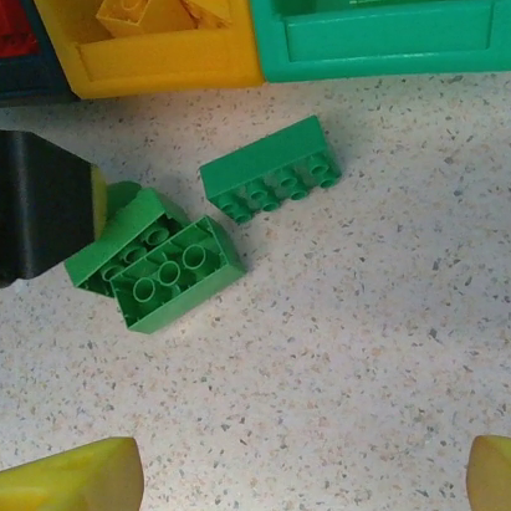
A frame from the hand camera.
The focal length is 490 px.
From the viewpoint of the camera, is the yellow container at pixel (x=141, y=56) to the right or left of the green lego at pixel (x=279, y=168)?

left

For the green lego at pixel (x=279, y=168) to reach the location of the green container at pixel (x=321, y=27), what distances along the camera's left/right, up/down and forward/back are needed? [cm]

right by 2.0, up by 6.3, back by 0.7

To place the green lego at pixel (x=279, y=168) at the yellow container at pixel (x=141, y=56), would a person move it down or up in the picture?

up

